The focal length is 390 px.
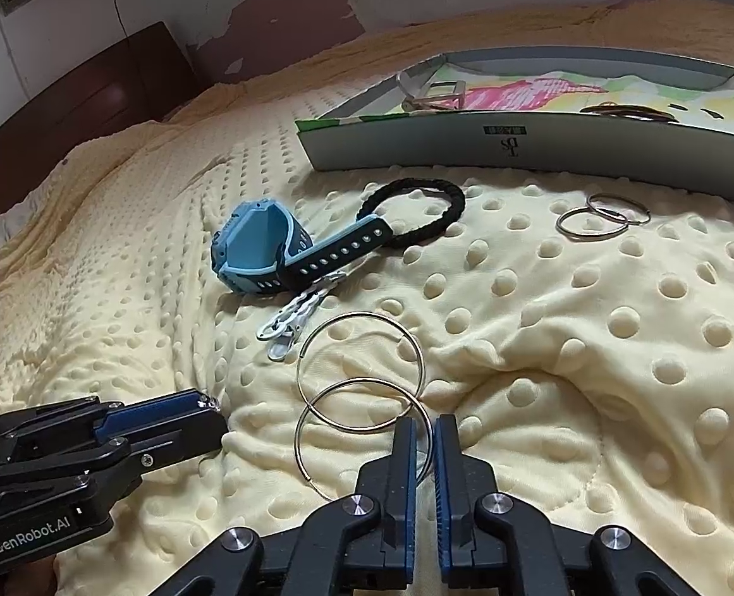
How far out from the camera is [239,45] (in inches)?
50.96

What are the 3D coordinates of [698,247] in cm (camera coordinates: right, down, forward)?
(11.8, -2.2, 10.2)

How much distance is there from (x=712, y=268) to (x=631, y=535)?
0.097m

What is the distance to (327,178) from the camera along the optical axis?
0.272 meters

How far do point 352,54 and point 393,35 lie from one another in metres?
0.130

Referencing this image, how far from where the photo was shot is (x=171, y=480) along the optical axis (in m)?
0.135

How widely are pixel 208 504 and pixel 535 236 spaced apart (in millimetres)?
158

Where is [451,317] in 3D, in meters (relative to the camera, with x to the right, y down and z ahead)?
(0.029, 0.007, 0.131)

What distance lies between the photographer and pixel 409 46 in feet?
2.886

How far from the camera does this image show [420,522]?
90mm

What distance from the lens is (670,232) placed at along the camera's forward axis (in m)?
0.111

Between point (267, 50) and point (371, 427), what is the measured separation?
1.598 m

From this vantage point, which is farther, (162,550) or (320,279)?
(320,279)

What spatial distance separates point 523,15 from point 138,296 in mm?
1034

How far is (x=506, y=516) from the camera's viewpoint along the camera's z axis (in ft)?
0.218

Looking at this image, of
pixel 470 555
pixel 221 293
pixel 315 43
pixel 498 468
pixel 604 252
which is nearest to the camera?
pixel 470 555

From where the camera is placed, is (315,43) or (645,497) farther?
(315,43)

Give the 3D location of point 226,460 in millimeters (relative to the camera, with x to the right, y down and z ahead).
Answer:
(-54, 59, 130)

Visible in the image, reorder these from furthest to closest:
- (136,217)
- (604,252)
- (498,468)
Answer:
(136,217) > (604,252) > (498,468)

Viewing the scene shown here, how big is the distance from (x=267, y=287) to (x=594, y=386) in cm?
15.5

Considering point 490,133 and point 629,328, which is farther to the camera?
point 490,133

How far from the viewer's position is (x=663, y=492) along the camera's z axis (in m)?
0.068

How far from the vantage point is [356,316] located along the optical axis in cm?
15.1
